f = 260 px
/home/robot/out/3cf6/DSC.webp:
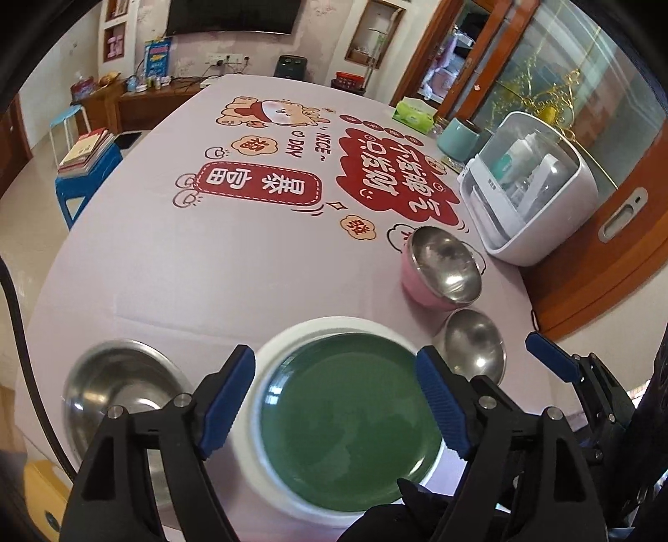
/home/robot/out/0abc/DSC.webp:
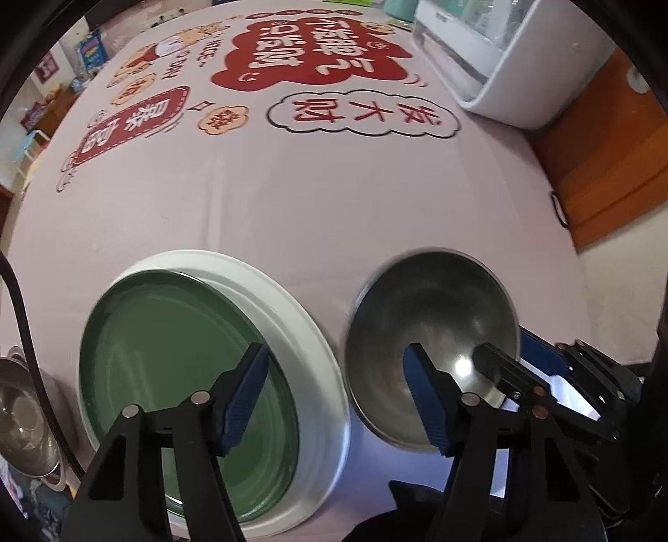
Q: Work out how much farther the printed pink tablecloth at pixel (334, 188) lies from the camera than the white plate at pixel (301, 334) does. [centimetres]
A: 4.9cm
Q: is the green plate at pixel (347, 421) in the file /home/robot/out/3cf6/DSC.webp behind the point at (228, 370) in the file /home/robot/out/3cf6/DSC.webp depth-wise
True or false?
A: True
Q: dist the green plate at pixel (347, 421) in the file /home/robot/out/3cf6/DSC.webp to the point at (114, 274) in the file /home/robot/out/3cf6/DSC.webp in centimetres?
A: 31.7cm
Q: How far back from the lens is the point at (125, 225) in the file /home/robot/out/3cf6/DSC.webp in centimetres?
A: 27.1cm
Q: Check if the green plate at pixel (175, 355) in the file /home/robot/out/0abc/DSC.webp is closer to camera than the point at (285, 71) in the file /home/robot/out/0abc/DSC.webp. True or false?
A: True
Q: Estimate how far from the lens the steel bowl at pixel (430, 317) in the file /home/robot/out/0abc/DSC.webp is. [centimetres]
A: 14.1cm
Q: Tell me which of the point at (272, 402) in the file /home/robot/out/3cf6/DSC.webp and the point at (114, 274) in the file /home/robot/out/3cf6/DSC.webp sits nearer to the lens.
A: The point at (272, 402) in the file /home/robot/out/3cf6/DSC.webp
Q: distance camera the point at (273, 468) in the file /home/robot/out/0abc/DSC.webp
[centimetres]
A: 11.1cm
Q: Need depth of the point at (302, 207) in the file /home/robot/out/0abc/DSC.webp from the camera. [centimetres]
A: 19.5cm
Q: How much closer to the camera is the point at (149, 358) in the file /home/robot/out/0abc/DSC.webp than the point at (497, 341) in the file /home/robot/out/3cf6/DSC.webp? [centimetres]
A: 15.4cm
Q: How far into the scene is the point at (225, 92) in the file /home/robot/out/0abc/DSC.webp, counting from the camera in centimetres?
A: 22.7cm
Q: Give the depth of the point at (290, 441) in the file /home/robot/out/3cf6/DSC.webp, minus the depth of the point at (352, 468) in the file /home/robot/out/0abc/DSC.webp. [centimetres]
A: 3.7cm
